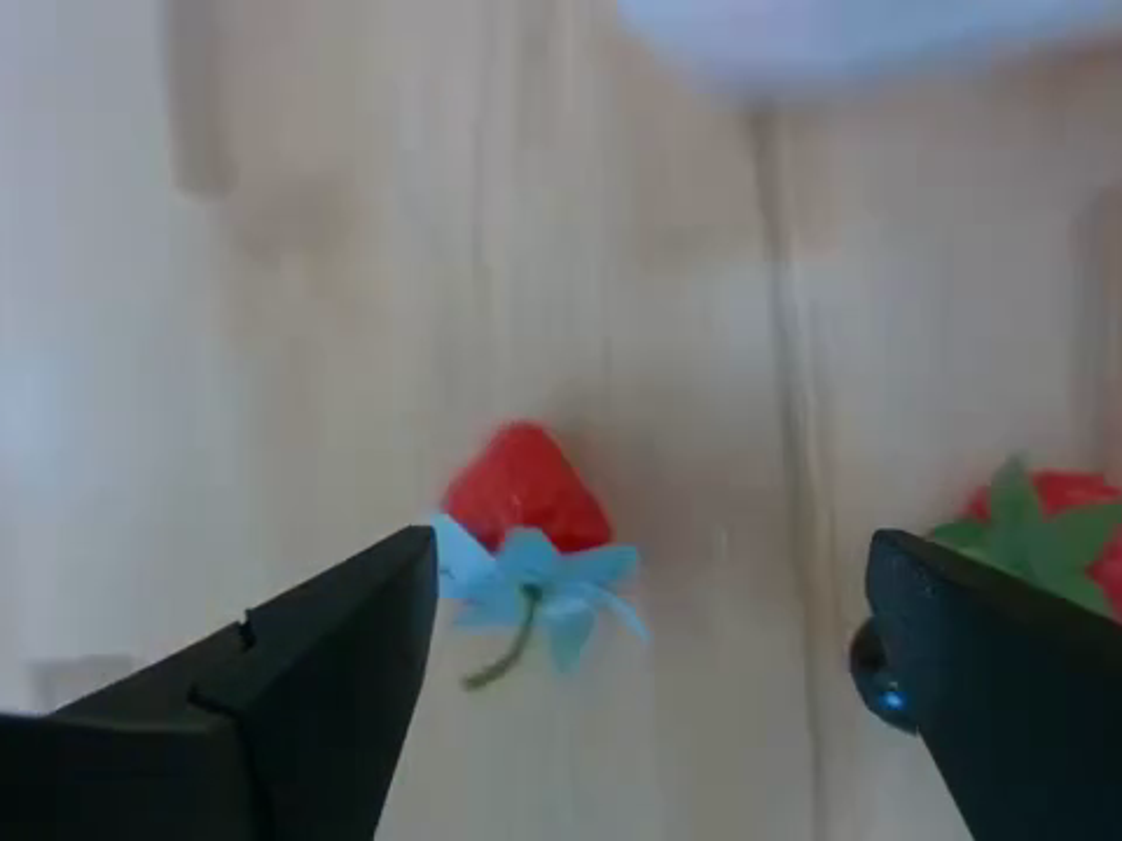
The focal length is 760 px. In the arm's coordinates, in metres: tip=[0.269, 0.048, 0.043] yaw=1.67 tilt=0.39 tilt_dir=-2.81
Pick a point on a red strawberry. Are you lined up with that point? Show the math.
Red strawberry: at (520, 489)
Spot straight below the gripper: (658, 527)
Gap right in the picture ≈ -0.026 m
Gap up in the picture ≈ 0.010 m
Picture right, in the arm's axes = (cos(yaw), sin(yaw)) = (cos(1.67), sin(1.67)) = (-0.099, 0.995)
Picture up, in the arm's axes = (-sin(yaw), cos(yaw)) = (-0.995, -0.099)
Move = gap right * picture right + gap up * picture up = -0.026 * (-0.099, 0.995) + 0.010 * (-0.995, -0.099) = (-0.007, -0.027) m
Target = tip + move = (0.269, 0.048) + (-0.007, -0.027) = (0.262, 0.021) m
Distance to move = sqrt((-0.007)^2 + (-0.027)^2) = 0.028 m
Lined up (within 0.02 m)? 0.028 >= 0.02, so no
